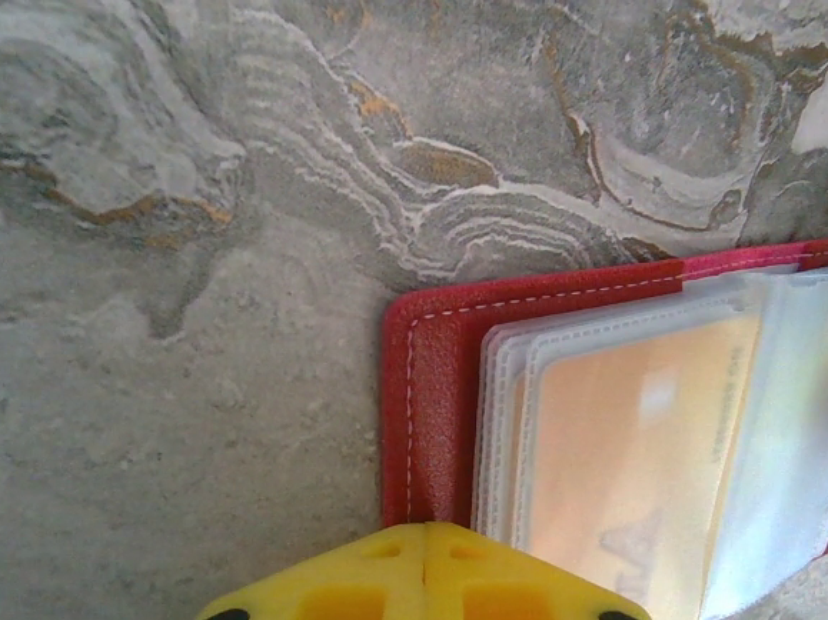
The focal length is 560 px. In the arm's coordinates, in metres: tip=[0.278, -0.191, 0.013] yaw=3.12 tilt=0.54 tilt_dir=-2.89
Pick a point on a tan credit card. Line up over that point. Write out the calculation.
Tan credit card: at (622, 457)
Spot straight below the gripper: (413, 544)
Error right in the picture ~ 0.035 m
Error up in the picture ~ 0.013 m
Picture right, in the arm's axes = (cos(yaw), sin(yaw)) = (cos(3.12), sin(3.12)) = (-1.000, 0.022)
Picture up, in the arm's axes = (-sin(yaw), cos(yaw)) = (-0.022, -1.000)
Move = error right * picture right + error up * picture up = 0.035 * (-1.000, 0.022) + 0.013 * (-0.022, -1.000) = (-0.035, -0.012) m
Goal = tip + move = (0.278, -0.191) + (-0.035, -0.012) = (0.243, -0.203) m
Distance to move = sqrt((-0.035)**2 + (-0.012)**2) = 0.037 m
Lined up already (within 0.02 m)? 0.037 >= 0.02, so no
